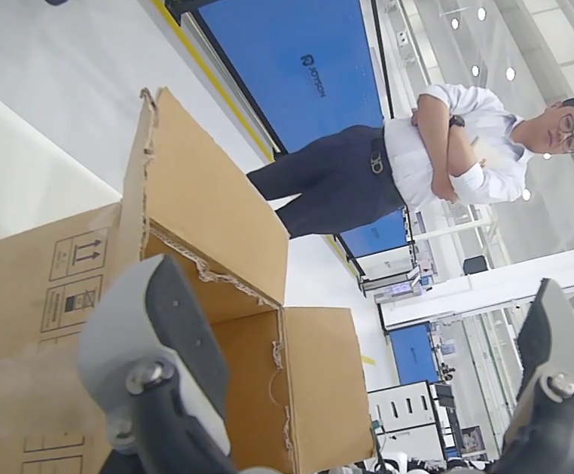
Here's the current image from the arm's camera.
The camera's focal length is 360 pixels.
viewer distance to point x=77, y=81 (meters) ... 1.43
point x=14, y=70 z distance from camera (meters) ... 1.20
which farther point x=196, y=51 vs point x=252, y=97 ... point x=252, y=97
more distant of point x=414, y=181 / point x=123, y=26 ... point x=123, y=26
